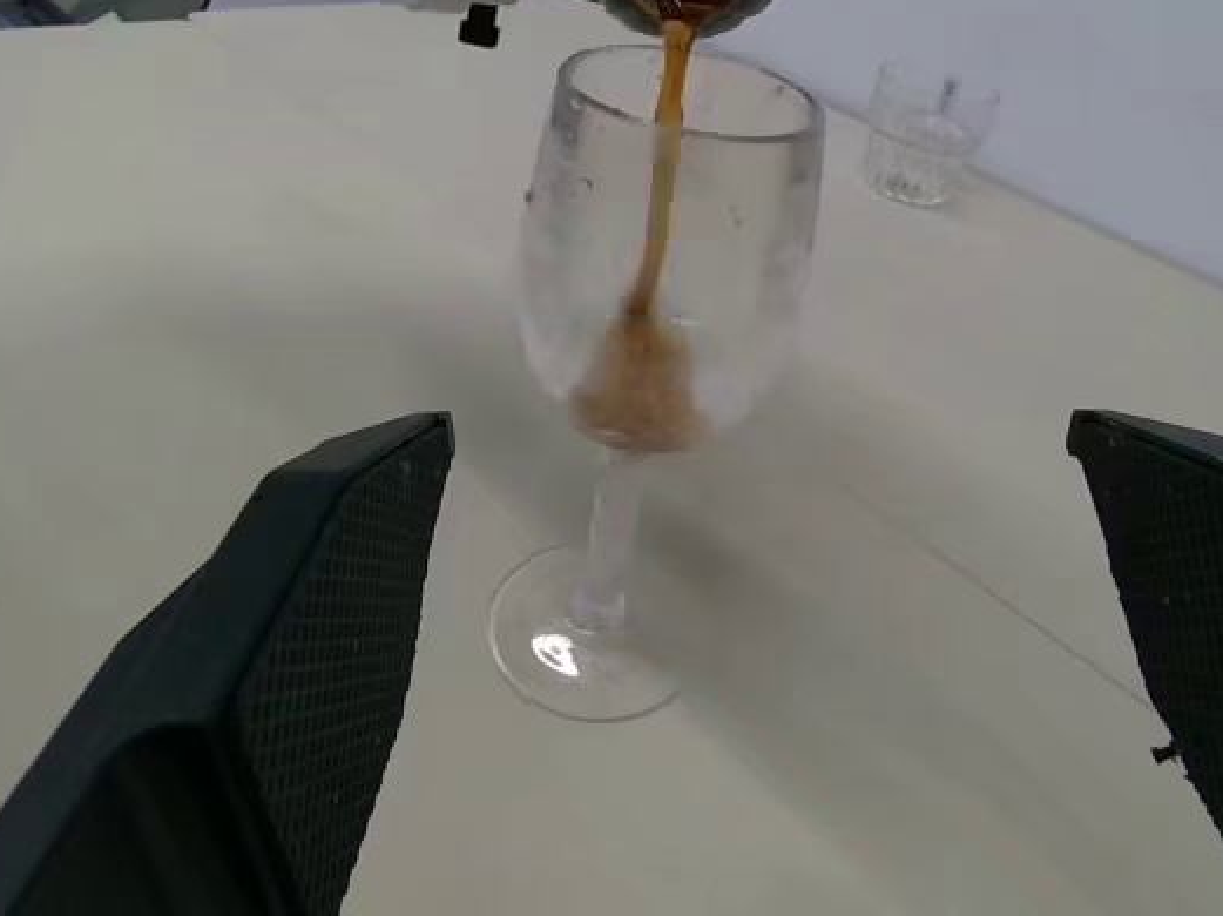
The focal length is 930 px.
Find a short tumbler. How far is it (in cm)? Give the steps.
Position in the image: (926, 132)
Edge pixels: (868, 126), (978, 151)
Apparent span = sqrt((978 - 868)^2 + (151 - 126)^2) = 113 px
Physical span: about 8.2 cm
Distance from the camera = focal length * physical span / apparent span = 930 * 8.2 / 113 = 67.5 cm
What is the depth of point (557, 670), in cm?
28.2
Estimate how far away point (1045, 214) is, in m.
0.704
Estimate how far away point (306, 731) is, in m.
0.066
